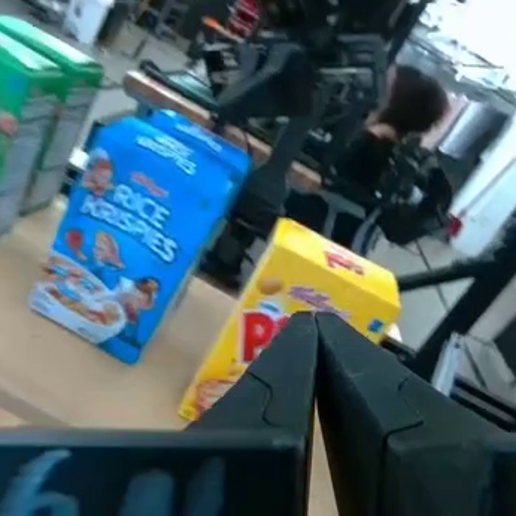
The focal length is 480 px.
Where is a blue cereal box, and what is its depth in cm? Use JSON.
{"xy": [154, 193], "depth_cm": 24.9}
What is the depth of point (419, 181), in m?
1.880
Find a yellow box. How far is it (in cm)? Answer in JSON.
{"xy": [312, 276], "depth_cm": 23.8}
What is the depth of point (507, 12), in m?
4.546
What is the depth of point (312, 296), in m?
0.241
